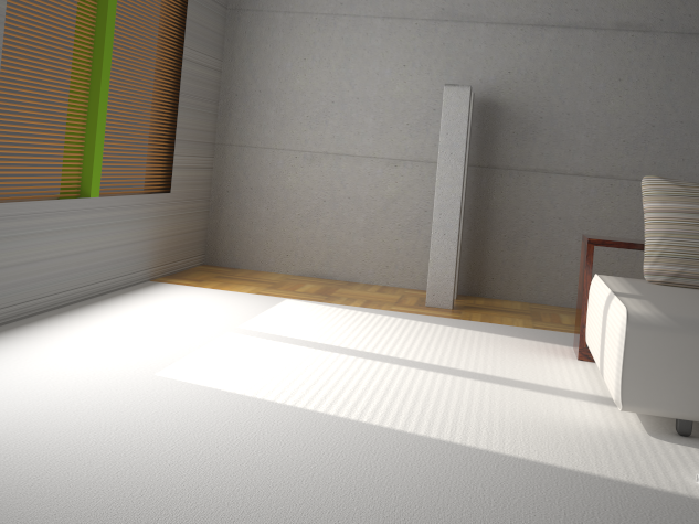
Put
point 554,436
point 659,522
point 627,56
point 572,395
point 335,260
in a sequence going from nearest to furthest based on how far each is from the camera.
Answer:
point 659,522 < point 554,436 < point 572,395 < point 627,56 < point 335,260

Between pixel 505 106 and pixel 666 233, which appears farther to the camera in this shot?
pixel 505 106

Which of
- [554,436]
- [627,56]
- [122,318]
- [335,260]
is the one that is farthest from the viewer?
[335,260]

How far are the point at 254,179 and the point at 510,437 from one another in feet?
16.3

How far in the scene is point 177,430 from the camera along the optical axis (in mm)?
3679

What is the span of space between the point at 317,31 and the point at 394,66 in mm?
755

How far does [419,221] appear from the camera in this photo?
8.42 meters

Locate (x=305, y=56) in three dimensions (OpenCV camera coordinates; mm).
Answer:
(-383, -1801, 8450)

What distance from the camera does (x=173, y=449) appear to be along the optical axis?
3458 millimetres

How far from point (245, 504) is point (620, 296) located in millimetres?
2465

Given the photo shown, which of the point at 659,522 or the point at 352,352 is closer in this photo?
the point at 659,522

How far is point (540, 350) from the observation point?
6.16 metres

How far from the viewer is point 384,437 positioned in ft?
12.8

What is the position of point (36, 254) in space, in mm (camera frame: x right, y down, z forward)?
(-1780, -38, 5496)

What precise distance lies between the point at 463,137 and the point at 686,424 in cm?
341

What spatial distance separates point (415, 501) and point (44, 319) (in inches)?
119

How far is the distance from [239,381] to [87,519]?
1.80 metres

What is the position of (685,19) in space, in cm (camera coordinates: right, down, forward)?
(272, -197, 794)

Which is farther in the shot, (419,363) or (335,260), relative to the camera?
(335,260)

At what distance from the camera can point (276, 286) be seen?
7.82 meters

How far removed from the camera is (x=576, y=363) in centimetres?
585

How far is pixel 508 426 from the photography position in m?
4.27

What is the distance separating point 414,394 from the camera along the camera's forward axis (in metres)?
4.66
